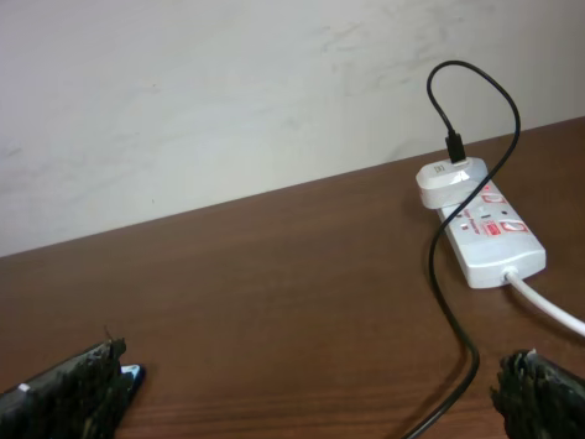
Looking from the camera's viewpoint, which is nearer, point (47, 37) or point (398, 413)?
point (398, 413)

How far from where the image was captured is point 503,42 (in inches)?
19.93

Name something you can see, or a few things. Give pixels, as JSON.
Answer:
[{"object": "cable", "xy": [459, 332]}]

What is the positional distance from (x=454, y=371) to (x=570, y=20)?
479 mm

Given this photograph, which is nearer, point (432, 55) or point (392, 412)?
point (392, 412)

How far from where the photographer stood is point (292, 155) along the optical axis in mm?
618

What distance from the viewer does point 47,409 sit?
2.83 inches

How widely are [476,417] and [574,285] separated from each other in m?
0.142

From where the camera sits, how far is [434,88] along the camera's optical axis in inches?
21.54

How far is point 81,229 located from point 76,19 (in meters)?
0.343

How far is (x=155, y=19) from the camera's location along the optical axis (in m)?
0.546

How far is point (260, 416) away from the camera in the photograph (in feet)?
0.965

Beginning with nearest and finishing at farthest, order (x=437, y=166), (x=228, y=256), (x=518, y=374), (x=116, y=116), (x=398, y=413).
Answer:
(x=518, y=374), (x=398, y=413), (x=437, y=166), (x=228, y=256), (x=116, y=116)

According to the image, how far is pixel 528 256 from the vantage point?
0.314m

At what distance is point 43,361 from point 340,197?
39.6 cm

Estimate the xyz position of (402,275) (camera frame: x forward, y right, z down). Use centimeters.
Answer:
(37.7, 10.5, 5.3)

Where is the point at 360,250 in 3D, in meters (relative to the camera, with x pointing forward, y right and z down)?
(0.433, 0.074, 0.034)

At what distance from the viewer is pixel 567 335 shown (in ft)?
0.873
